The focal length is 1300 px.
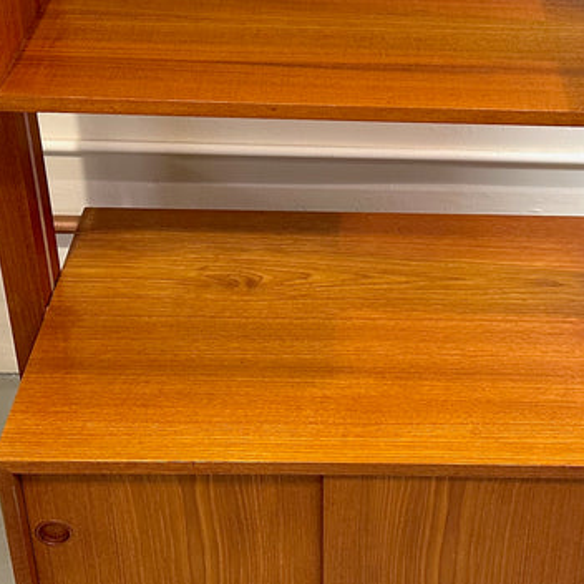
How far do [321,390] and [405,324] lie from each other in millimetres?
189

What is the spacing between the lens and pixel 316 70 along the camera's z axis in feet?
5.55

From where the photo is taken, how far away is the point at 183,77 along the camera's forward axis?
1672 mm

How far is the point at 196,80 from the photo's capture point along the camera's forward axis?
1.66 meters

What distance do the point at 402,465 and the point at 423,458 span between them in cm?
3

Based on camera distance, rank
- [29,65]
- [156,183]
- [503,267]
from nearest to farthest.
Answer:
1. [29,65]
2. [503,267]
3. [156,183]

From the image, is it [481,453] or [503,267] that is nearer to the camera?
[481,453]

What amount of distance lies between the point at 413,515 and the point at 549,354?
0.31 m

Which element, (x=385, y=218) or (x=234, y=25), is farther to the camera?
(x=385, y=218)

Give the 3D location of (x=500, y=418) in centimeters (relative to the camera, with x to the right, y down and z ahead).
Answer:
(28, 17, 175)

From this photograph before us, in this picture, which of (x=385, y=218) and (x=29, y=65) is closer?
(x=29, y=65)

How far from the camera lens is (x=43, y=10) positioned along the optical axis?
1.84 m

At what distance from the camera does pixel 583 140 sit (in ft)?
7.43

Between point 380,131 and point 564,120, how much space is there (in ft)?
2.31

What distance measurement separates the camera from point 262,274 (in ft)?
6.60

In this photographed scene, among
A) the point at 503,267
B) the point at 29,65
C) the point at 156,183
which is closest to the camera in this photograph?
the point at 29,65

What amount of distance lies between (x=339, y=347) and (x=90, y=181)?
719mm

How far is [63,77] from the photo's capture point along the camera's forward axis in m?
1.66

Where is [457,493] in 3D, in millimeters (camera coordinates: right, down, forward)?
(221, 270, 1738)

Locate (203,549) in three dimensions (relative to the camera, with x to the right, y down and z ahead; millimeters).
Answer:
(-121, 357, 1832)

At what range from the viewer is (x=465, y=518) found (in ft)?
5.79

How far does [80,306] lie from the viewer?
6.40 feet

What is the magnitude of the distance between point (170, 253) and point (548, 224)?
615 mm
